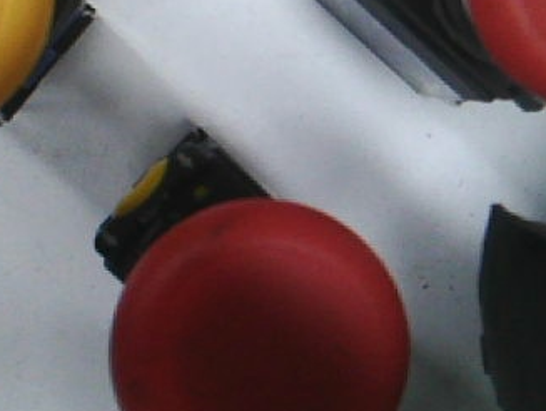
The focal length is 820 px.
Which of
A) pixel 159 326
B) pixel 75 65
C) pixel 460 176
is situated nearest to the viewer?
pixel 159 326

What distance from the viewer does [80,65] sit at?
0.167 m

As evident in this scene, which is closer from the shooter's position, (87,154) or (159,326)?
(159,326)

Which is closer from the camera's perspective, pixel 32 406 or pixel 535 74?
pixel 535 74

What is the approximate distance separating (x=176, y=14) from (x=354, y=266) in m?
0.084

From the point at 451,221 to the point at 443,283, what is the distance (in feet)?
0.045

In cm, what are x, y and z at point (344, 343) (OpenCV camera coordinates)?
(0.9, 1.7, 10.8)

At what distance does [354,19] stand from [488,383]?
0.088m

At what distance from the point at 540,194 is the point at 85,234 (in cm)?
10.0

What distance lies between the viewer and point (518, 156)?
0.618 feet

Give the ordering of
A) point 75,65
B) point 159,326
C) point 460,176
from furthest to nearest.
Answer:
1. point 460,176
2. point 75,65
3. point 159,326

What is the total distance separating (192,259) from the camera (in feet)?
0.339

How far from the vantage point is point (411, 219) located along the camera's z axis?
0.187 m

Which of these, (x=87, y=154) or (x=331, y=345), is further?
(x=87, y=154)

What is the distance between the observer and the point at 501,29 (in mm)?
105

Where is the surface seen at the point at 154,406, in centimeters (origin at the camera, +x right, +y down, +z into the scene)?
(-1.5, 2.5, 10.5)

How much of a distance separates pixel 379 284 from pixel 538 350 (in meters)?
0.020

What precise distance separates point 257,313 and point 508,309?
0.030 meters

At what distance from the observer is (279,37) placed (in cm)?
17.4

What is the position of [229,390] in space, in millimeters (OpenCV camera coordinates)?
(-6, 23, 106)

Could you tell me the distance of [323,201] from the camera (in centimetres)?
18.2

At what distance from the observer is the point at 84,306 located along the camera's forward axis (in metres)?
0.176

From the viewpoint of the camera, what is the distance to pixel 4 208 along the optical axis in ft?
0.556
